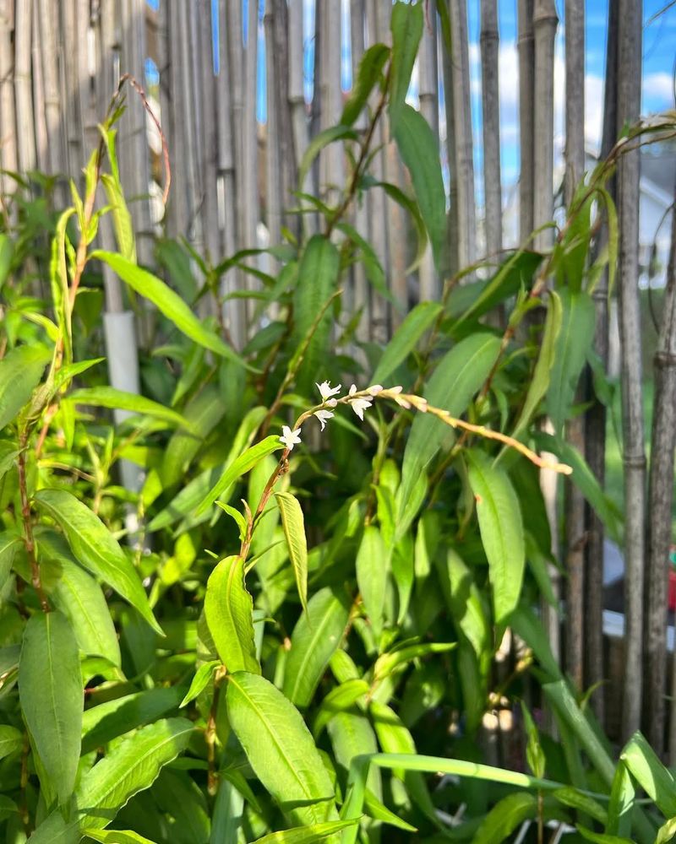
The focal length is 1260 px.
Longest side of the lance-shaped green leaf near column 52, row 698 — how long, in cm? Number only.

9.7

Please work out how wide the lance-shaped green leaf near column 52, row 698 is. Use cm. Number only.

3.2

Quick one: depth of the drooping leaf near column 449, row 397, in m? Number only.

0.762

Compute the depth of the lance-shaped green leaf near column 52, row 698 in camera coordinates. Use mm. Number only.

637

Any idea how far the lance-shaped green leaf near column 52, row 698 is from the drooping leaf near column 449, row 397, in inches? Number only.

11.4

